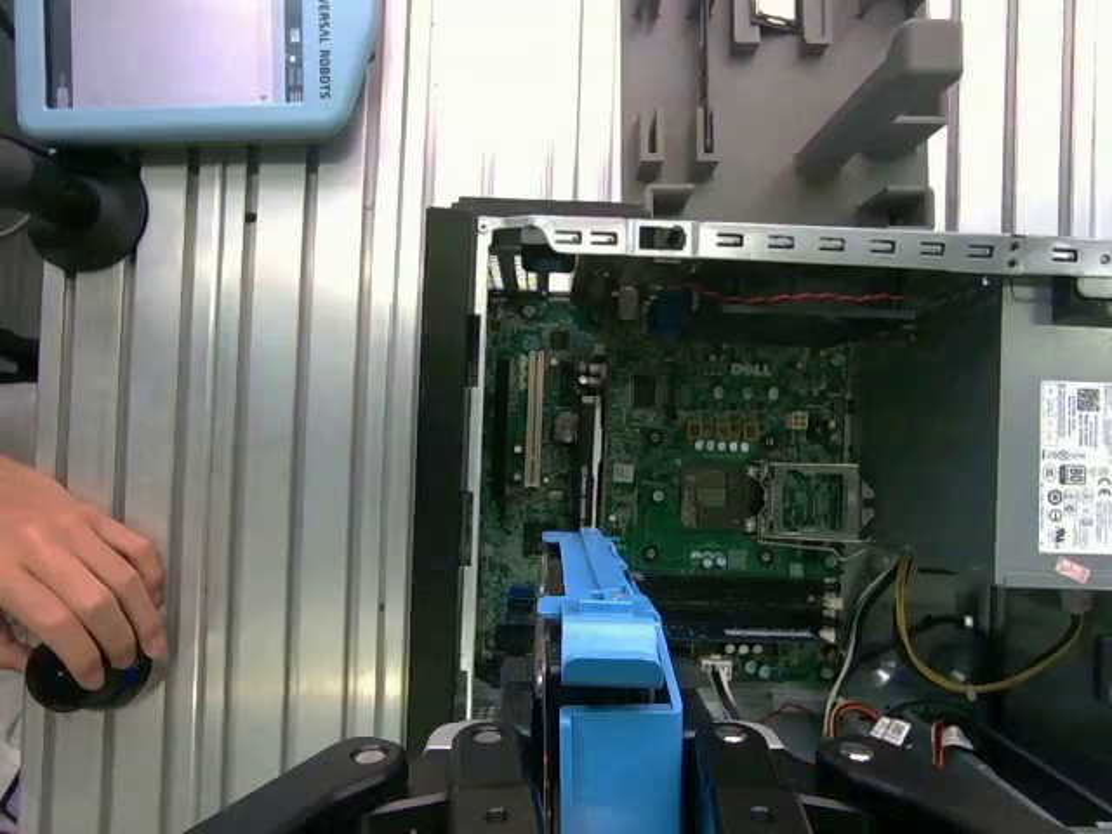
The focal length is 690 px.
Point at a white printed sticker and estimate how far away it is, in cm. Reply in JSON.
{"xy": [1074, 409], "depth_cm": 30.8}
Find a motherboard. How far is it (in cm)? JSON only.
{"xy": [681, 443], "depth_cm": 44.6}
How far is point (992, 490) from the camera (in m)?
0.310
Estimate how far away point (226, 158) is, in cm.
46.6
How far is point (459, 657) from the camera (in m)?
0.290
